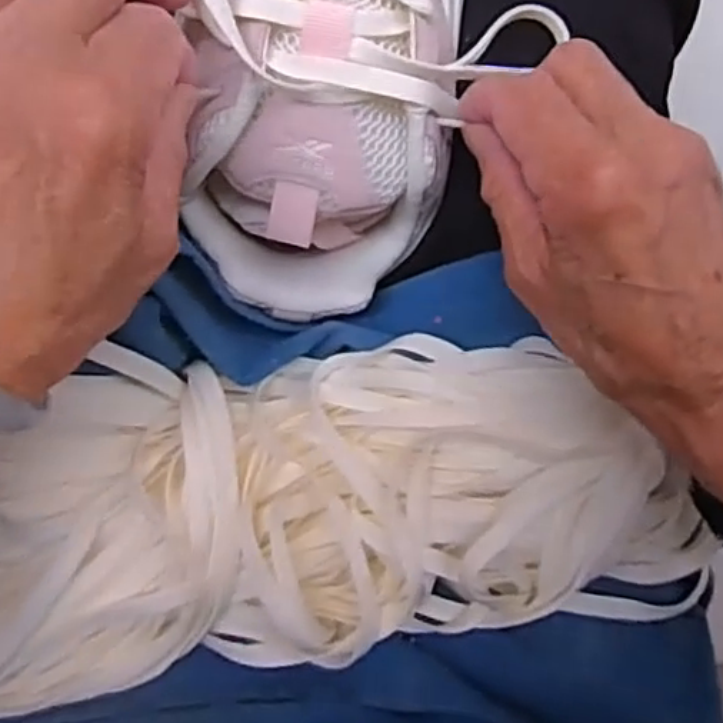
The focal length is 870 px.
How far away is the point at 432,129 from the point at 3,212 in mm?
147

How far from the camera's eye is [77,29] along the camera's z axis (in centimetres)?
20.9

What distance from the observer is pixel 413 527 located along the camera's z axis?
0.323 metres

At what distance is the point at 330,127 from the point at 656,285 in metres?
0.114

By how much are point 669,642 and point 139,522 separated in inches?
8.40

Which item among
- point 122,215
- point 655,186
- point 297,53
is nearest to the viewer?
point 122,215

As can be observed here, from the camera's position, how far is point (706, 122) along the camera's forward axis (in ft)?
2.338

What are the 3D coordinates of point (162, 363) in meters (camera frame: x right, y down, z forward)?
(-0.074, -0.001, 0.332)

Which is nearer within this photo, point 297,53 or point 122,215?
point 122,215

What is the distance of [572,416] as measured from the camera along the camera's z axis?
31.8 cm

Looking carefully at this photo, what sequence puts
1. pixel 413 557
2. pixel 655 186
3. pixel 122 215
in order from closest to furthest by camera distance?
pixel 122 215 < pixel 655 186 < pixel 413 557

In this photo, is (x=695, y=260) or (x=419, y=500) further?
(x=419, y=500)

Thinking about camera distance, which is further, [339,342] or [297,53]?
[339,342]

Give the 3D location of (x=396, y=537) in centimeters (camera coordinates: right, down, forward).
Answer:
(1.3, 6.1, 32.2)

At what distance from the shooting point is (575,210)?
0.776ft

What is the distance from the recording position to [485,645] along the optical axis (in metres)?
0.346

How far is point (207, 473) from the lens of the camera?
1.050 ft

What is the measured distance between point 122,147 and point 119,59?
24 mm

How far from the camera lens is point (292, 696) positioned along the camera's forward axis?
0.324 meters

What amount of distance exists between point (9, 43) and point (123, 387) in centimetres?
14.9

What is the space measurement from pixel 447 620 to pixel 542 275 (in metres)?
0.147

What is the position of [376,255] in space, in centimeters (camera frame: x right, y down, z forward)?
(0.6, -4.3, 34.3)

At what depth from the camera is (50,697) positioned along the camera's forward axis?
0.333 metres
